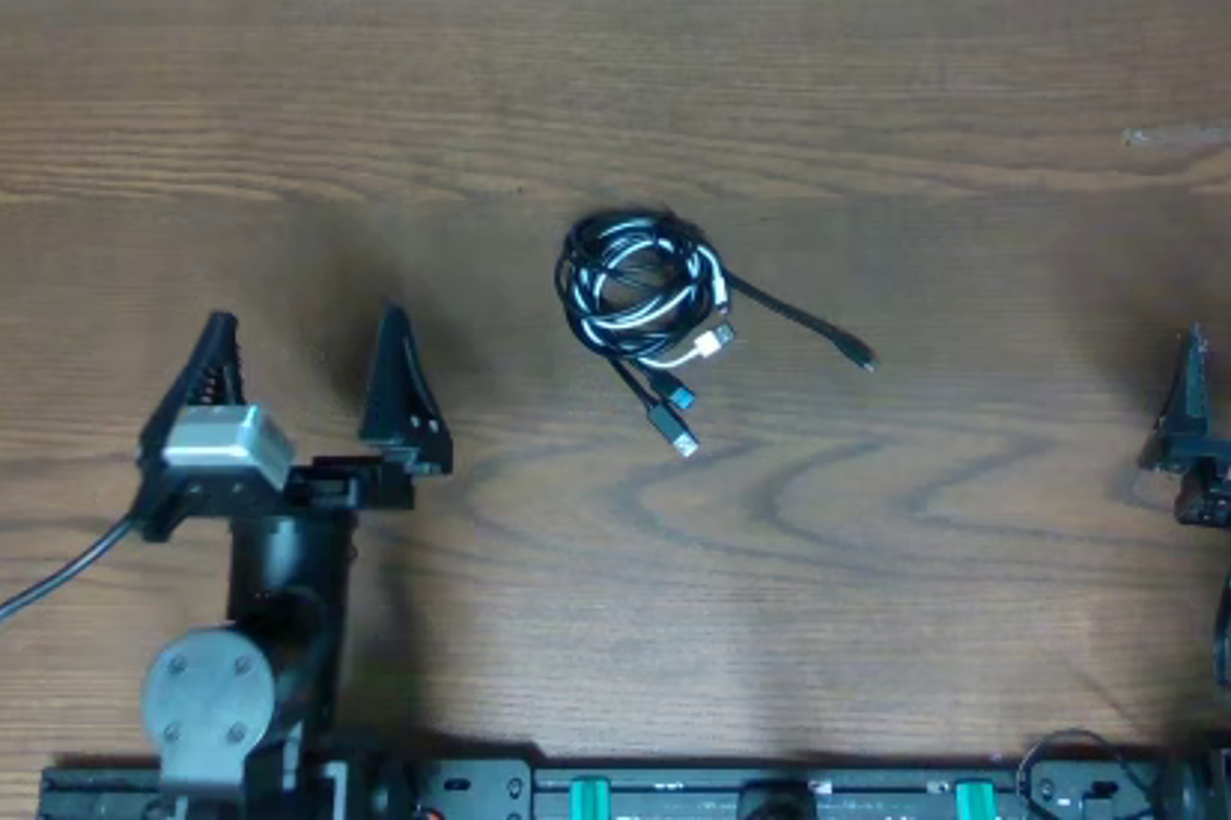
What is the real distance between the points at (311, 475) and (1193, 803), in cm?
47.7
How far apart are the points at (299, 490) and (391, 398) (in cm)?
6.2
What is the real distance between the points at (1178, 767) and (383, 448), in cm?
44.1
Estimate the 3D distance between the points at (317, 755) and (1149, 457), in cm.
45.4
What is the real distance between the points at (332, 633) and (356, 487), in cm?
7.5
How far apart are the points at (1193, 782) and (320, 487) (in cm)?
46.6
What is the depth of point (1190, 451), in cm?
70.2
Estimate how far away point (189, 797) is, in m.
0.554
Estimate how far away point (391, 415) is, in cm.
64.0
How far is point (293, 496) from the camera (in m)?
0.639
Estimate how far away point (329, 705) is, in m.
0.645
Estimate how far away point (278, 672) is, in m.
0.569
